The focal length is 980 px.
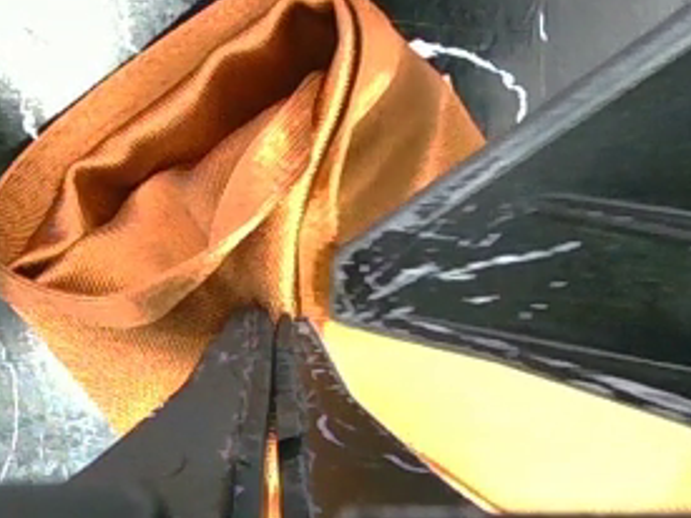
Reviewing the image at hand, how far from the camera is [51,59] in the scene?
16.0cm

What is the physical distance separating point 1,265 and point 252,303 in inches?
1.64

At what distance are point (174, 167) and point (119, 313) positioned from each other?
28mm

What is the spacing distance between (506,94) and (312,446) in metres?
0.127

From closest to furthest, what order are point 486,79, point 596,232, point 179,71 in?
1. point 596,232
2. point 179,71
3. point 486,79

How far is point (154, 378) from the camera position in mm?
152

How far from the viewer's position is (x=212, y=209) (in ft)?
0.490

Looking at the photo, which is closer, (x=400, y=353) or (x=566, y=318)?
(x=566, y=318)

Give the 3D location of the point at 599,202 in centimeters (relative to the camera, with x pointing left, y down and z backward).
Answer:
(-3.4, -0.8, -13.3)

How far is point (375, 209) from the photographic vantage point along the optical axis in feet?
0.523

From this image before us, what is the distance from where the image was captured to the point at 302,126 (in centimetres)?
15.2

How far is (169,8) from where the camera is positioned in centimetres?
16.6

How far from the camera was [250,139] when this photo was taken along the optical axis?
153 millimetres

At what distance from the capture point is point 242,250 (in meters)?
0.145

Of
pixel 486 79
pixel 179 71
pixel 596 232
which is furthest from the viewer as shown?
pixel 486 79

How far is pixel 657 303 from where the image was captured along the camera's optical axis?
5.21 inches

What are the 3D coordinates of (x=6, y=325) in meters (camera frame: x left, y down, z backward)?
(0.060, 0.012, -0.171)

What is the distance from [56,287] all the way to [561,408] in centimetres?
10.2

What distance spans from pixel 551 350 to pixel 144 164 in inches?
2.82

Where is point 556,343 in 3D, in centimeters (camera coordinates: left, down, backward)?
(-2.9, 1.2, -13.9)

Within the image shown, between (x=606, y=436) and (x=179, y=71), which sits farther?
(x=606, y=436)

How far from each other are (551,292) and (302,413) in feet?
0.162
